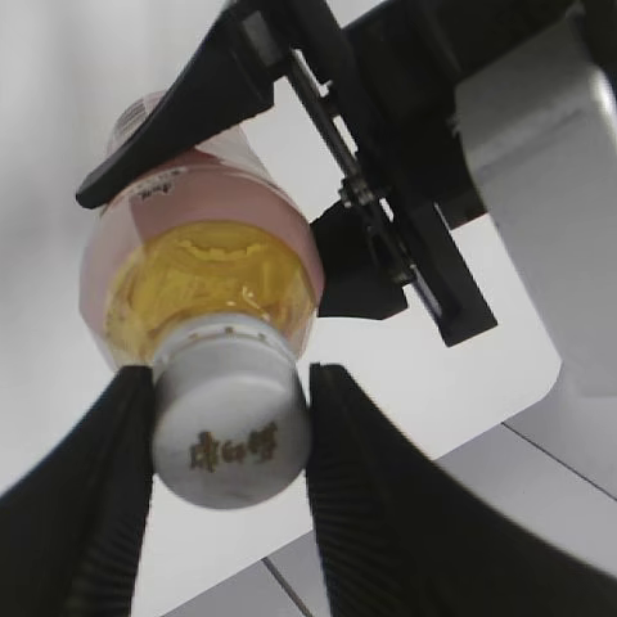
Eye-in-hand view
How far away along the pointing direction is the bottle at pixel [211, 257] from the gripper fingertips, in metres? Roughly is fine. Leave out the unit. 0.02
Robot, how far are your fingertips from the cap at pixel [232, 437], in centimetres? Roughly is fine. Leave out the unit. 2
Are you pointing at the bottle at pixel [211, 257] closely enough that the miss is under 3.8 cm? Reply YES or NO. YES.
